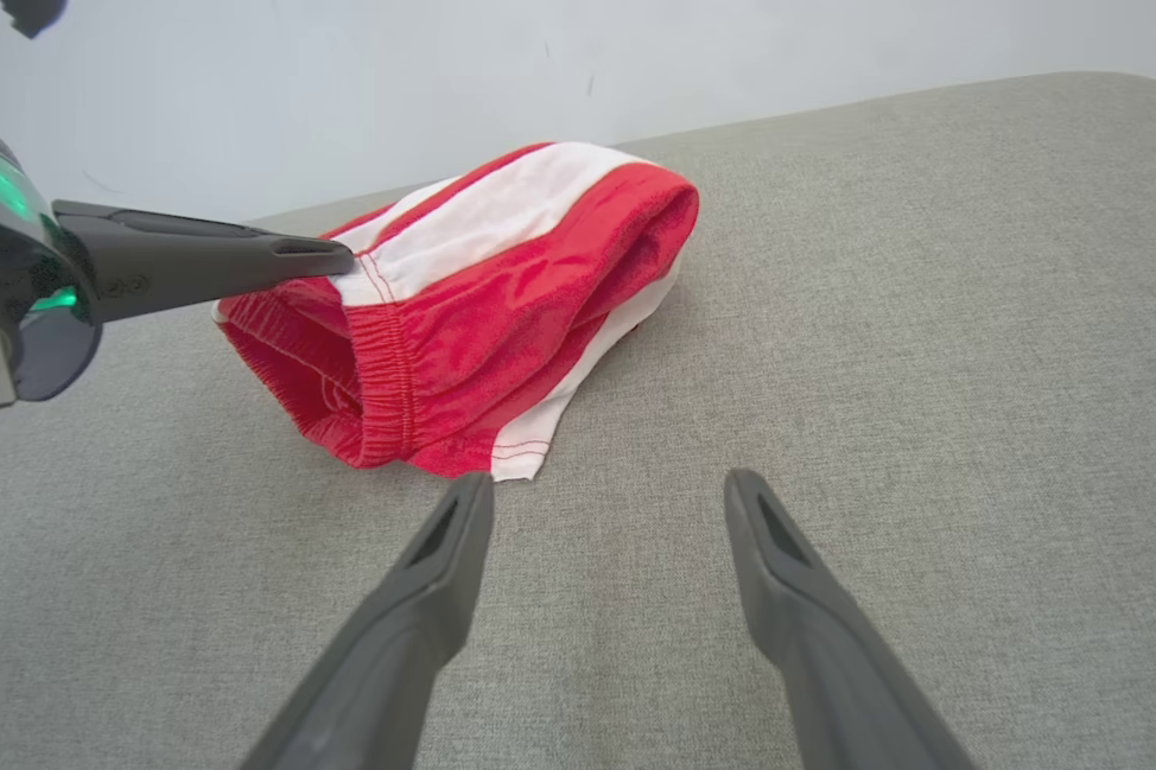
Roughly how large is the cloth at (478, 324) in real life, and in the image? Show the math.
Real span ~ 18.8 cm
Edges: (304, 434), (694, 190)
Apparent span = sqrt((694 - 304)**2 + (434 - 190)**2) = 460 px
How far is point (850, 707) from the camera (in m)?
0.07
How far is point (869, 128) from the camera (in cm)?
36.9
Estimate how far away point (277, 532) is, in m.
0.23
